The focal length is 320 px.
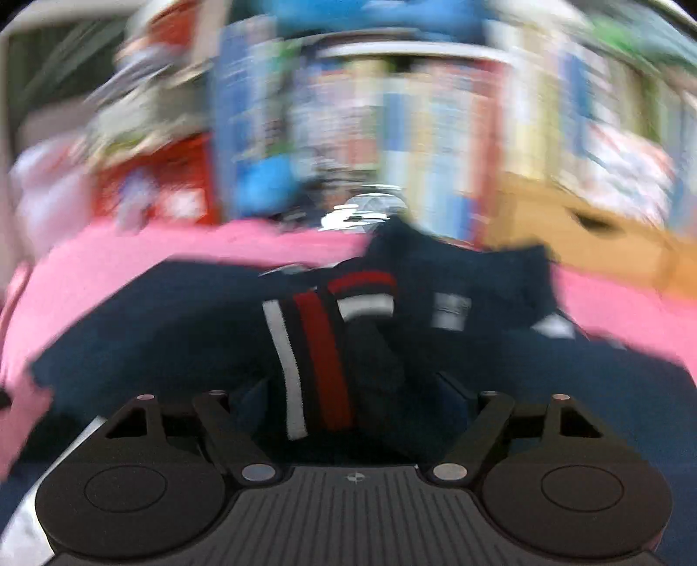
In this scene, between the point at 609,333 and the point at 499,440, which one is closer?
the point at 499,440

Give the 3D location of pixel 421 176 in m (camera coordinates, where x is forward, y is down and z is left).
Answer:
(0.373, -0.152, -0.078)

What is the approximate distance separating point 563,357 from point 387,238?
0.187m

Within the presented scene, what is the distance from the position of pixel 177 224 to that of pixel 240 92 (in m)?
0.225

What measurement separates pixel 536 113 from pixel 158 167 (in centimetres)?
51.8

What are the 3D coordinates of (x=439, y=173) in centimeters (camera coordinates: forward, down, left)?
(36.1, -15.2, -9.8)

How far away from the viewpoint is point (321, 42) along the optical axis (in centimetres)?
29.2

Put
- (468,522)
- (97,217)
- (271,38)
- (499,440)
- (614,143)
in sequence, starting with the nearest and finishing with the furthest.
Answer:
(468,522) → (499,440) → (614,143) → (271,38) → (97,217)

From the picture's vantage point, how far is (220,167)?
1.275 ft

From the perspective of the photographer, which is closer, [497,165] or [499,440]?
[499,440]

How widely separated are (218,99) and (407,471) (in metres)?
0.438

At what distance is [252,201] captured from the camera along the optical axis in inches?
14.14

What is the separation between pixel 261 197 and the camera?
35.5 cm

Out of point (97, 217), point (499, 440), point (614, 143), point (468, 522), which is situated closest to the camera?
point (468, 522)

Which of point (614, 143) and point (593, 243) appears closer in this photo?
point (614, 143)

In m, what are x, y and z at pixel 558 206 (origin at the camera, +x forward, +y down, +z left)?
(0.304, -0.106, -0.224)

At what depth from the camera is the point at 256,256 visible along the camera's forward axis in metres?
0.373

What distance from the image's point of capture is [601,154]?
25.1 centimetres

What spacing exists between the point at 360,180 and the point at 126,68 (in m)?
0.395

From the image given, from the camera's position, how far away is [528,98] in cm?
29.2

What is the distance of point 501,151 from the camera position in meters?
0.316

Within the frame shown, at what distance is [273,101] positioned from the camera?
0.336 m

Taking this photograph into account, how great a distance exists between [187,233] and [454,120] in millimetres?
388
